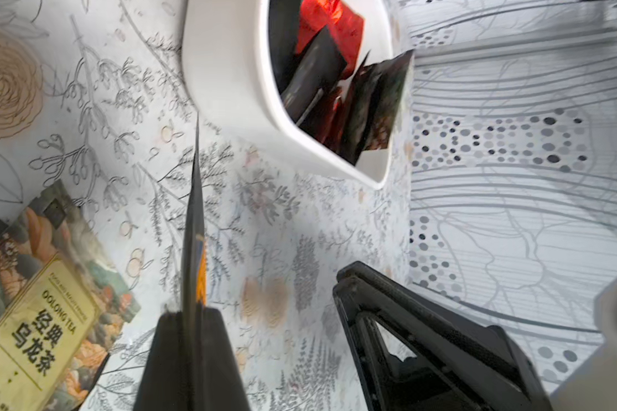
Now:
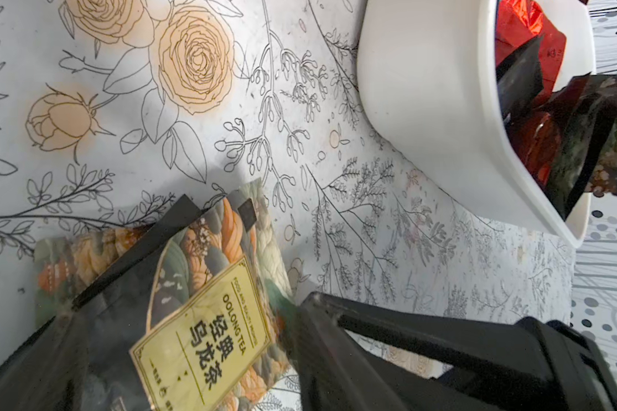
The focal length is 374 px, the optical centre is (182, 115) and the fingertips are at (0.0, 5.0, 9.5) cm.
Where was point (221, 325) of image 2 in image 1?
[45, 318]
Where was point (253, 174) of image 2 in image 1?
[77, 183]
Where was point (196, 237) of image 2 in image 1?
[2, 252]
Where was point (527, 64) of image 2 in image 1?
[321, 49]
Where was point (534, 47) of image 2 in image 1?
[325, 34]
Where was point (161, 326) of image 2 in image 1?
out of view
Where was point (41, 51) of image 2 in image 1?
out of view
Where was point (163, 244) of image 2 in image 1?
out of view
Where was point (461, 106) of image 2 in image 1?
[252, 98]
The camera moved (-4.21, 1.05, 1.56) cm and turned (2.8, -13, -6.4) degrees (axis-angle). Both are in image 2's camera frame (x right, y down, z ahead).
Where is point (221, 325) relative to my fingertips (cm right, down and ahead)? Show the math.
Same point in image 1: (45, 318)
Lens distortion: small
Without the rotation = (45, 318) rotated by (-2.8, 13, 6.4) degrees = (111, 317)
Disparity in x = 111 - 221 = -110 px
Pixels from centre = 111 - 182 = -71 px
Depth = (focal length × move right - pixels from centre × move ahead) / disparity = (374 × (-4.21) - (-71) × 1.56) / (-110) = (-1574.54 - (-110.76)) / (-110) = -1463.78 / (-110) = 13.3 cm
Right of the camera ≈ 1.4 cm
Down from the camera ≈ 7.0 cm
From the fingertips = (right, down, depth) - fingertips = (1.4, 7.0, 13.3) - (0.0, 5.0, 9.5) = (1.4, 2.0, 3.8) cm
Between the fingers? no
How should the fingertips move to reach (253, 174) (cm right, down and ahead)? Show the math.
Same point in image 1: (77, 183)
Lens distortion: small
Without the rotation = (77, 183) rotated by (-2.8, 13, 6.4) degrees = (156, 192)
Disparity in x = 156 - 253 = -97 px
Pixels from centre = 156 - 182 = -26 px
Depth = (focal length × move right - pixels from centre × move ahead) / disparity = (374 × (-4.21) - (-26) × 1.56) / (-97) = (-1574.54 - (-40.56)) / (-97) = -1533.98 / (-97) = 15.8 cm
Right of the camera ≈ 3.0 cm
Down from the camera ≈ 2.3 cm
From the fingertips = (right, down, depth) - fingertips = (3.0, 2.3, 15.8) - (0.0, 5.0, 9.5) = (3.0, -2.7, 6.3) cm
Between the fingers? no
